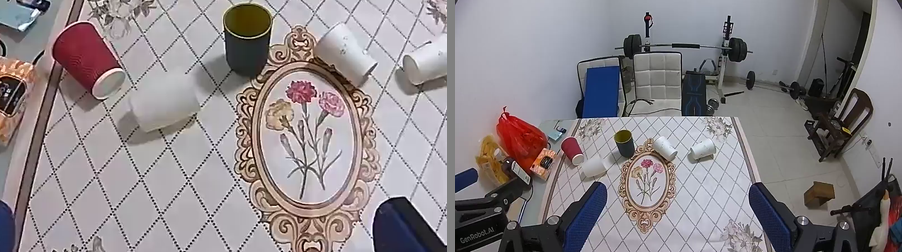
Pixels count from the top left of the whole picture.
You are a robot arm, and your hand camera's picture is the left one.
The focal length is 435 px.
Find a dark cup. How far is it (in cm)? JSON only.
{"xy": [248, 38], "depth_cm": 60.2}
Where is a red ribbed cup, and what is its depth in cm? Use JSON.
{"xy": [88, 60], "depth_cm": 64.7}
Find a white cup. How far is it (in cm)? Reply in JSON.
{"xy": [165, 102], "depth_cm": 61.2}
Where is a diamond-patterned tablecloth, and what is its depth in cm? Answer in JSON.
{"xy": [189, 229], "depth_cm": 54.7}
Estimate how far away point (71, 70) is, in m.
0.660
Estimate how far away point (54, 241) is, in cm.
54.7
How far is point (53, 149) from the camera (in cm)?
63.4
